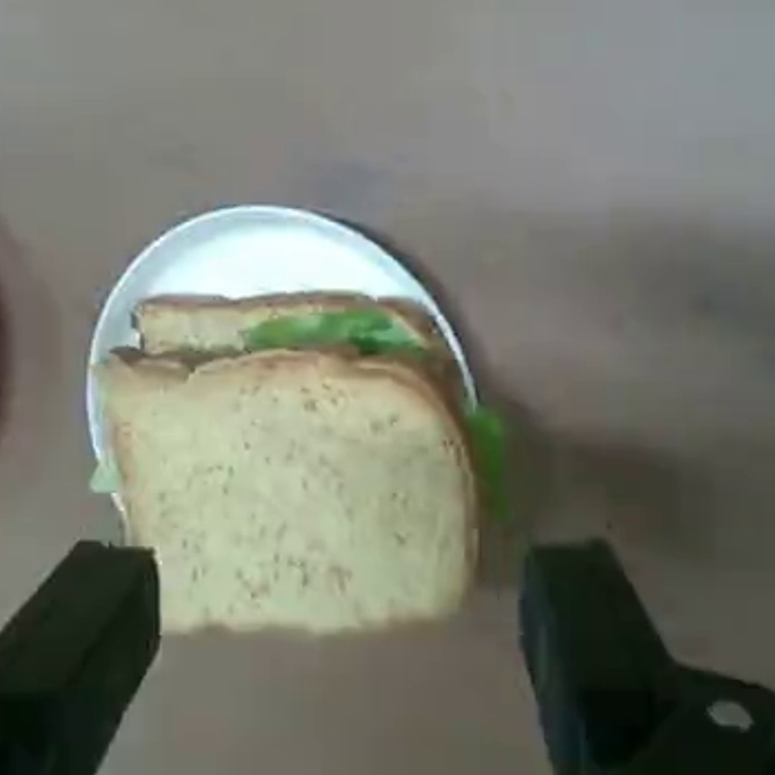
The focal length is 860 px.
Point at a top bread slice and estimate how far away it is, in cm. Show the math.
Position in the image: (300, 496)
Edge pixels: (285, 351), (289, 629)
Size in pixels = √((289 - 285)² + (629 - 351)²) = 278 px
Physical size ≈ 10.6 cm
Distance from the camera = focal length · physical size / size in pixels = 860 · 10.6 / 278 = 32.8 cm
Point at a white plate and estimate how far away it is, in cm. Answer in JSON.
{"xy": [238, 252], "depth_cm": 36.9}
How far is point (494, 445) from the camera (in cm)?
34.1
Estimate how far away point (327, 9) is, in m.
0.350
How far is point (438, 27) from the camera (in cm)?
33.5
